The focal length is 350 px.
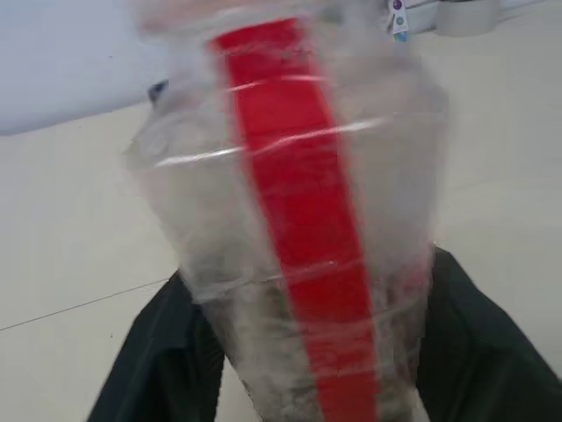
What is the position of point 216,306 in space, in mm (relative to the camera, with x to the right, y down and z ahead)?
(-12, 17, 65)

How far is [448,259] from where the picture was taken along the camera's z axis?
0.07 m

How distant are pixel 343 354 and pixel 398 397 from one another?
0.063 ft

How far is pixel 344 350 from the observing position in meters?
0.06

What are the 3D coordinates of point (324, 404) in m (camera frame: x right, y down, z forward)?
(0.009, 0.037, 0.067)

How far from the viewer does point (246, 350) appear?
0.07 m

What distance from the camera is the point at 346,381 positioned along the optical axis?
6.4 cm

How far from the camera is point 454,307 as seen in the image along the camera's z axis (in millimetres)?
61

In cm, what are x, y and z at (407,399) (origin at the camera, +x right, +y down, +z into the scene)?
(2.6, 3.8, 7.1)

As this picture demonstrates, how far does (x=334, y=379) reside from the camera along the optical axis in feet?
0.21

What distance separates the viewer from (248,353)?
66 mm

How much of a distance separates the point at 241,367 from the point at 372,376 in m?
0.03

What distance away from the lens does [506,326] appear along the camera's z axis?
0.202ft

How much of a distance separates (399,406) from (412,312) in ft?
0.07

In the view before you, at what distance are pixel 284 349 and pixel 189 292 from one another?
0.02 metres

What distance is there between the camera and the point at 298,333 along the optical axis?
60 mm
